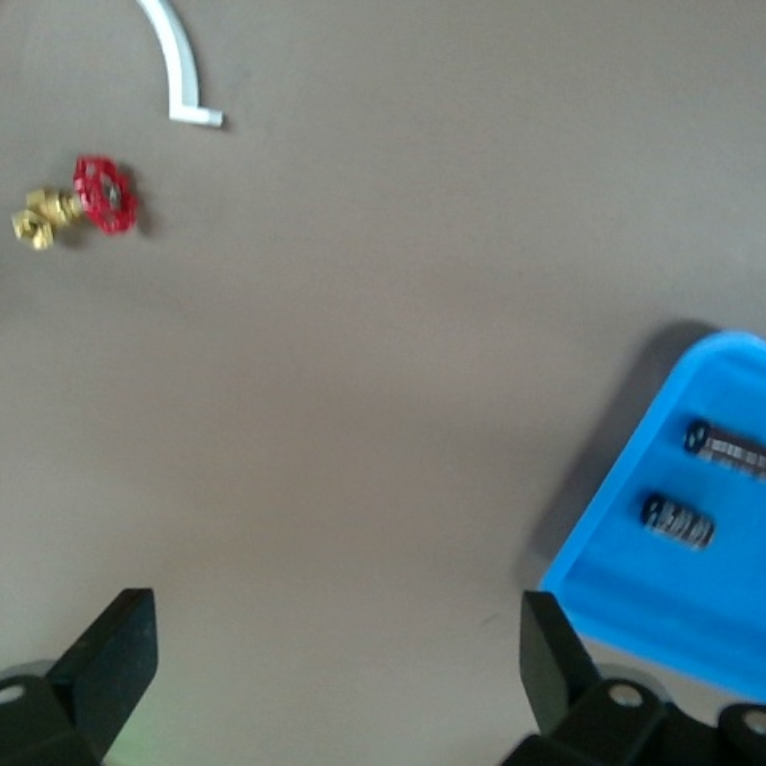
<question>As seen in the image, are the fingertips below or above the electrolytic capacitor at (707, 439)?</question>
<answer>below</answer>
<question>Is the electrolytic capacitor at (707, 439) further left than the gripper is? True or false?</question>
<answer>false</answer>
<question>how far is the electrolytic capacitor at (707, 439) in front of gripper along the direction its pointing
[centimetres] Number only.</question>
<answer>28.0</answer>
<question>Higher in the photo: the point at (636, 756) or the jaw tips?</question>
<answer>the jaw tips</answer>
